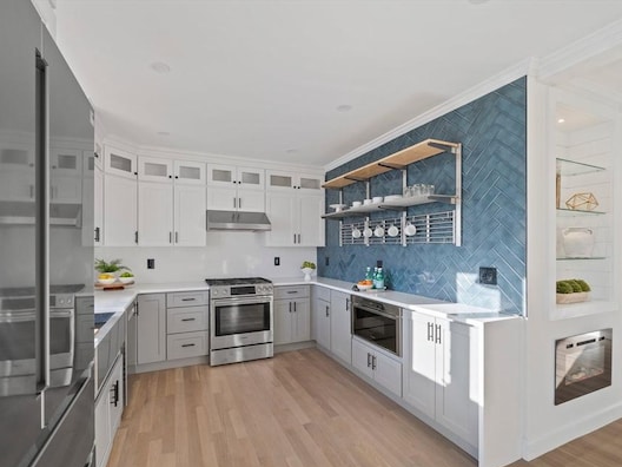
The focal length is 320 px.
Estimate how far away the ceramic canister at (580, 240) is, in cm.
251.6
